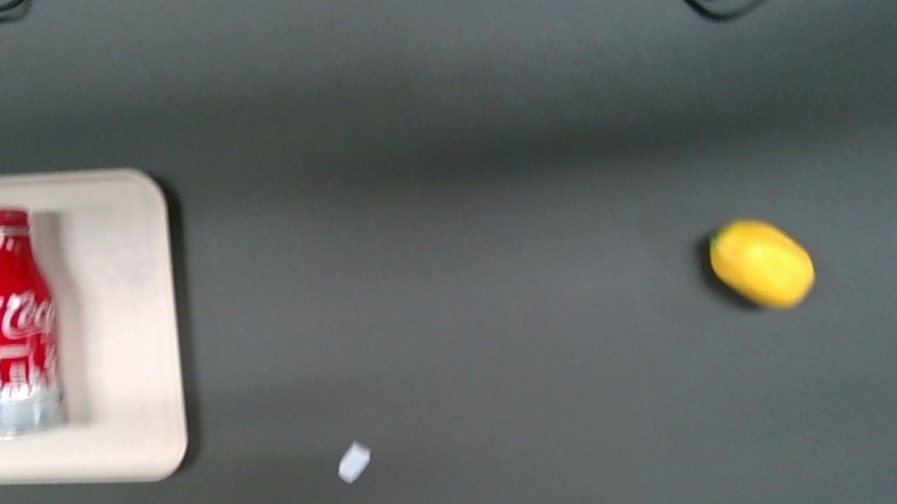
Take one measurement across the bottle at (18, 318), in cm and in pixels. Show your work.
True size ~ 19.2 cm
Opposite edges: (10, 209), (27, 434)
Size in pixels = sqrt((27 - 10)**2 + (434 - 209)**2) = 226 px
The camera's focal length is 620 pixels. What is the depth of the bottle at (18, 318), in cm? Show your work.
Distance from the camera = focal length * true size / size in pixels = 620 * 19.2 / 226 = 52.7 cm
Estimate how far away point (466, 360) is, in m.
0.53
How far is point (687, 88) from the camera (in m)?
0.50
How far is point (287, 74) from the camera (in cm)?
51.6
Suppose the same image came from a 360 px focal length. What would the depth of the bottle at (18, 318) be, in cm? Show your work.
Distance from the camera = focal length * true size / size in pixels = 360 * 19.2 / 226 = 30.6 cm
